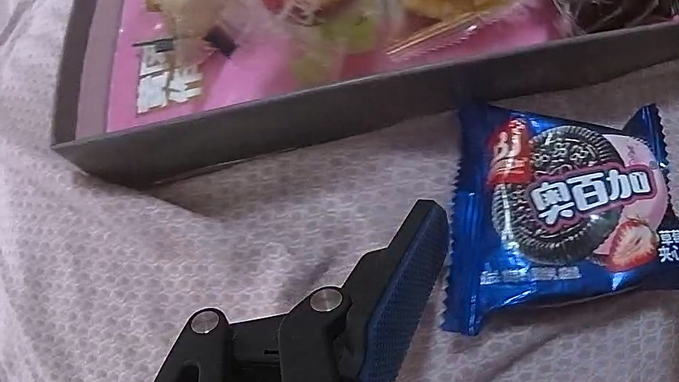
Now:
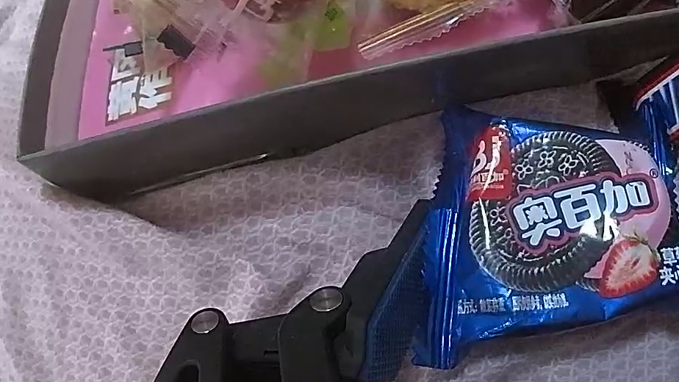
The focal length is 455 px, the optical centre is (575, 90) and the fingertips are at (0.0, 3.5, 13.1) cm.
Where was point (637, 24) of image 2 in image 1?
[636, 35]
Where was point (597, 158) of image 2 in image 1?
[604, 150]
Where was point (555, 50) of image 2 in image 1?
[563, 57]
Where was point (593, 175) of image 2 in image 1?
[601, 165]
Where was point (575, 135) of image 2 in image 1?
[585, 130]
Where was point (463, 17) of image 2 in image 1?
[480, 25]
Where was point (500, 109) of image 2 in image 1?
[515, 106]
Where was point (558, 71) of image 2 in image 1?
[567, 75]
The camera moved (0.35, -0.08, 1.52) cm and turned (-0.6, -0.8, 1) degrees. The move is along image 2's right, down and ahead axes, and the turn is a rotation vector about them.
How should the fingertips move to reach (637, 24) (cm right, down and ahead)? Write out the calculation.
In image 1: (636, 35)
Lens distortion: small
Corrected for the turn = (636, 35) rotated by (0.6, 0.8, -1) degrees = (642, 29)
Disparity in x = 642 - 637 = 5 px, too small to triangulate
Depth ≈ 12.8 cm
Right of the camera = (x - centre x) * depth / focal length = (637 - 575) * 12.8 / 455 = 1.7 cm
Down from the camera = (y - centre y) * depth / focal length = (24 - 90) * 12.8 / 455 = -1.9 cm
From the fingertips = (right, down, depth) - fingertips = (1.7, -1.9, 12.8) - (0.0, 3.5, 13.1) = (1.7, -5.4, -0.3) cm
If I closed now, would that point be between the fingertips? no
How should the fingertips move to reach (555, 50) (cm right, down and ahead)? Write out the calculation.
In image 1: (563, 57)
Lens distortion: too large to triangulate
Depth ≈ 12.2 cm
Right of the camera = (x - centre x) * depth / focal length = (555 - 575) * 12.2 / 455 = -0.5 cm
Down from the camera = (y - centre y) * depth / focal length = (50 - 90) * 12.2 / 455 = -1.1 cm
From the fingertips = (right, down, depth) - fingertips = (-0.5, -1.1, 12.2) - (0.0, 3.5, 13.1) = (-0.5, -4.6, -0.9) cm
If I closed now, would that point be between the fingertips? no
